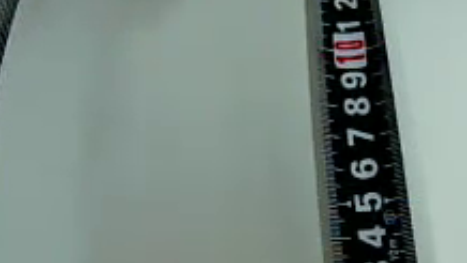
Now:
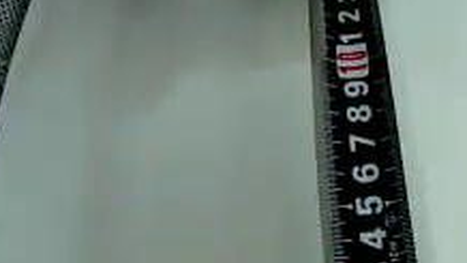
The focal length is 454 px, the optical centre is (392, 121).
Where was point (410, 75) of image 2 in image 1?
[399, 11]
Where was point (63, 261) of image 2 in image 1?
[61, 198]
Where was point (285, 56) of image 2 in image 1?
out of view
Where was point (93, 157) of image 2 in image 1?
[93, 96]
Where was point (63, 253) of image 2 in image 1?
[61, 190]
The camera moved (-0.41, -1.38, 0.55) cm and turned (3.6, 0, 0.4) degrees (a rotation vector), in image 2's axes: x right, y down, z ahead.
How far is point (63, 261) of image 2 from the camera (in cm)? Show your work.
Match in image 1: (61, 198)
Lens distortion: too large to triangulate
Depth by eye ≈ 13.4 cm
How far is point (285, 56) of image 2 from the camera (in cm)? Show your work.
Match in image 1: out of view, so can't triangulate
Depth by eye ≈ 16.3 cm
